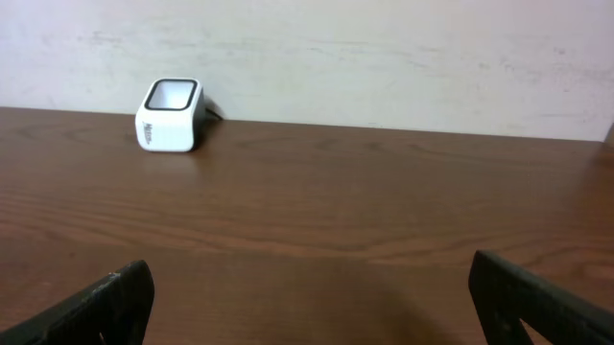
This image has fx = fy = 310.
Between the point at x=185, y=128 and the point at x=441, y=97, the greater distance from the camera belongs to the point at x=441, y=97.
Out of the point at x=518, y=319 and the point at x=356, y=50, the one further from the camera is the point at x=356, y=50.
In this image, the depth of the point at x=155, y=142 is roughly 48 cm.
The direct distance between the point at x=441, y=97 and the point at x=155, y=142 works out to 49 cm.
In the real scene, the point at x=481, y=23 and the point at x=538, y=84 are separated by 16 cm, point to point.
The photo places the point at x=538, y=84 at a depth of 53 cm.
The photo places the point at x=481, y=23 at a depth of 49 cm.
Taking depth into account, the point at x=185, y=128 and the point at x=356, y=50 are 31 cm apart.
